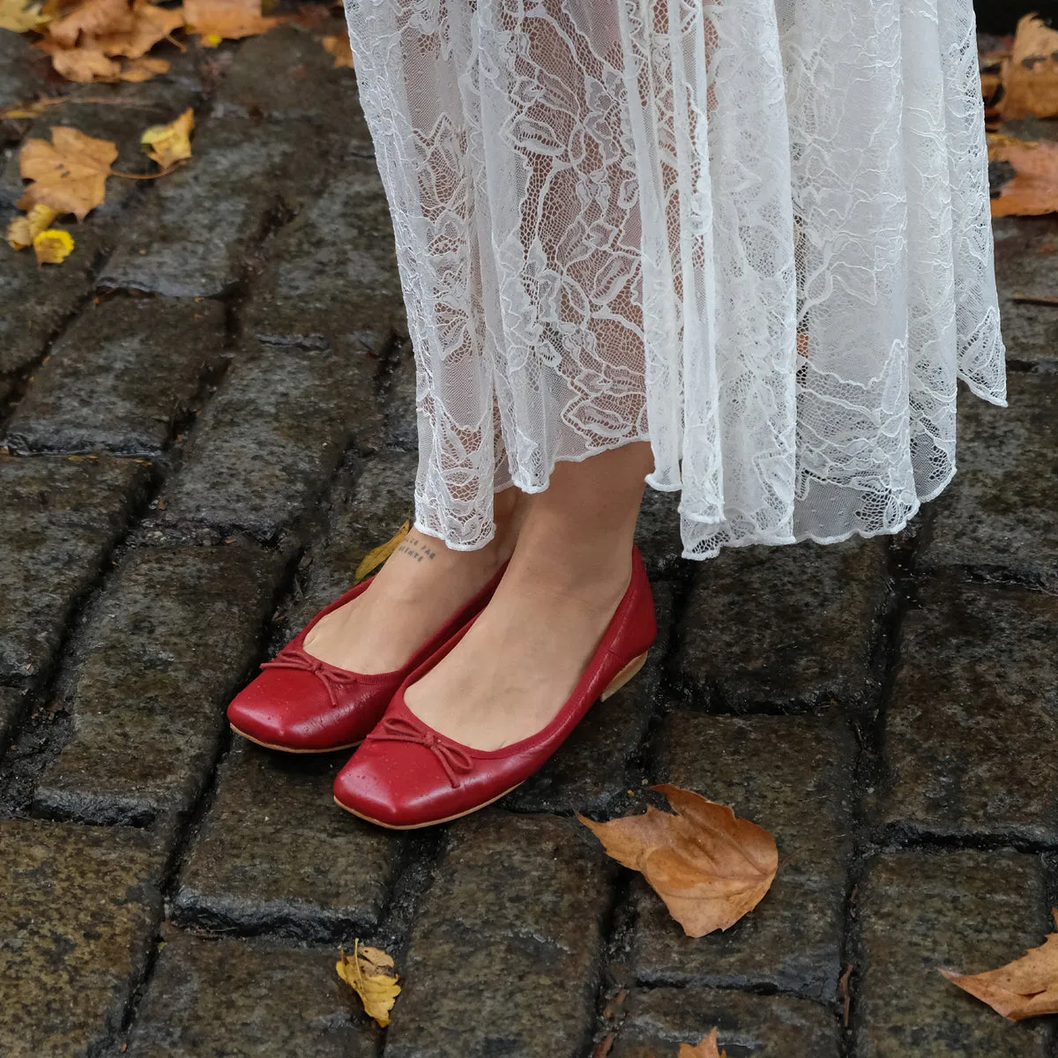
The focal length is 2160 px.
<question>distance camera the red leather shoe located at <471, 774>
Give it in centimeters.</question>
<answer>Maybe 128.3 cm.</answer>
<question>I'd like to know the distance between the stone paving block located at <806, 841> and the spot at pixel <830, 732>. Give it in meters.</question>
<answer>About 0.096 m.</answer>
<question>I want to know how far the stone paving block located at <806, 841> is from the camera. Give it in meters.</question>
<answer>Estimated at 1.265 m.</answer>
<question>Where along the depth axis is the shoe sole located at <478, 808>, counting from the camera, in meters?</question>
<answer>About 1.299 m.</answer>
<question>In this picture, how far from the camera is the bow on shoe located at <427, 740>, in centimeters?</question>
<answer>About 128.8 cm.</answer>
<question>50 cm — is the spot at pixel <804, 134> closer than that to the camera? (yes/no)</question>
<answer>No</answer>
